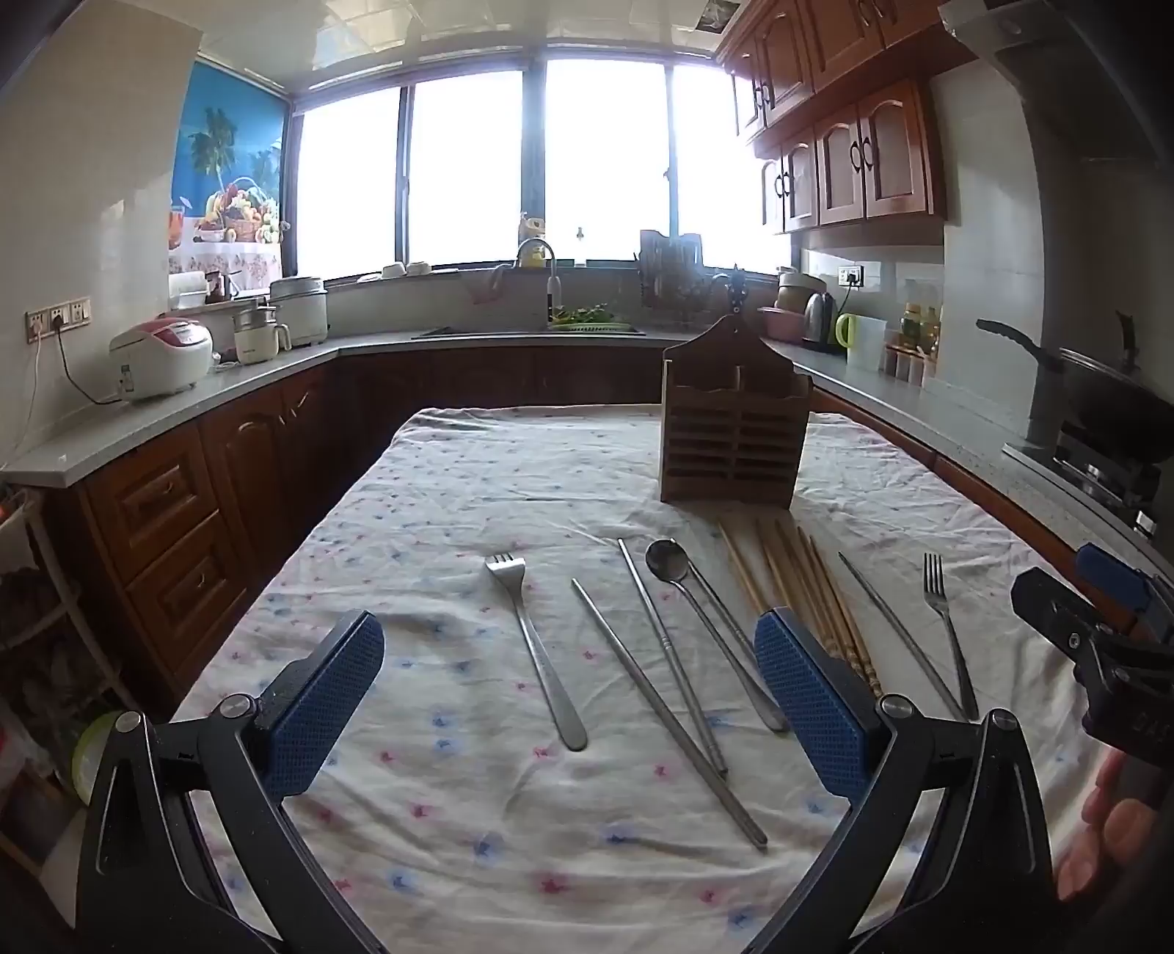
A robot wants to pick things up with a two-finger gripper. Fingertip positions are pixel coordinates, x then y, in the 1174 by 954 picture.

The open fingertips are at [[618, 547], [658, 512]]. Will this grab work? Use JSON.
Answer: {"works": false, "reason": "misses"}

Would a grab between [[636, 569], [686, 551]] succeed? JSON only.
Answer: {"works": true}

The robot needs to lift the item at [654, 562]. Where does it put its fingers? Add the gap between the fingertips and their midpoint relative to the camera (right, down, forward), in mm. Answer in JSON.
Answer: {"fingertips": [[627, 580], [691, 545]], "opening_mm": 76, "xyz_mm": [76, 62, 344]}

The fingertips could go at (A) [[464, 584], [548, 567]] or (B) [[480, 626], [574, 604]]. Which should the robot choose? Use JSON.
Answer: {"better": "A", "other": "misses"}

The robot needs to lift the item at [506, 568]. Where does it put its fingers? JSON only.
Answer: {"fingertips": [[477, 583], [538, 569]]}

